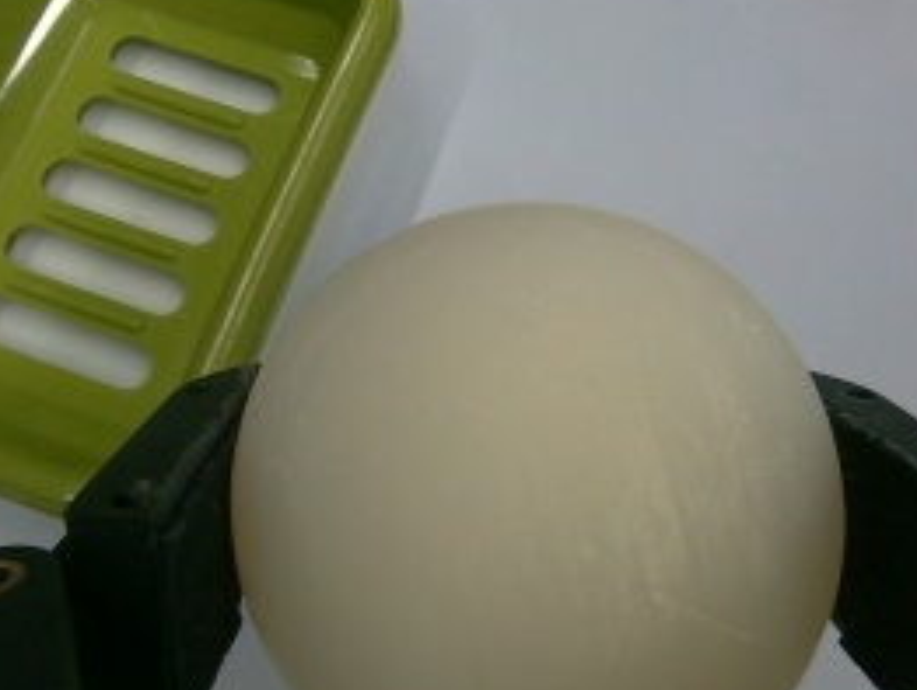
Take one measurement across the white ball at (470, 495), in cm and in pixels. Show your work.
Actual span ≈ 6.2 cm
Edges: (236, 495), (838, 495)
Span in the image = 838 − 236 = 602 px
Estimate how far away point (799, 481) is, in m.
0.075
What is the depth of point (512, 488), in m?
0.071
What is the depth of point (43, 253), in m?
0.170
